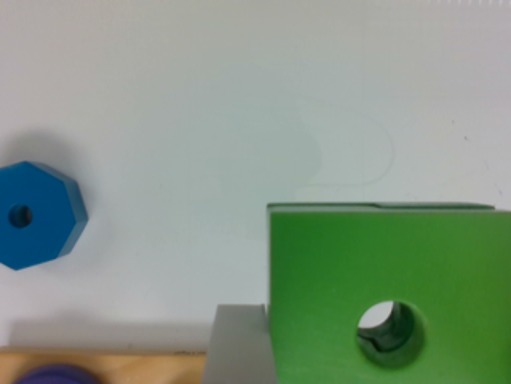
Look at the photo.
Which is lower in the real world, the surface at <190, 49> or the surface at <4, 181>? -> surface at <190, 49>
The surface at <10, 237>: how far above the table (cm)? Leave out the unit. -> 2.8
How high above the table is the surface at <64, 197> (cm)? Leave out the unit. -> 2.7
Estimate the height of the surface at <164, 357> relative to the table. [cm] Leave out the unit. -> 2.2
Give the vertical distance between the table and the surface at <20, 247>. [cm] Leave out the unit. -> 2.7
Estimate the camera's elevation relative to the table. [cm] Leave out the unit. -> 36.8
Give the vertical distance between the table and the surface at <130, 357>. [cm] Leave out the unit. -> 2.3
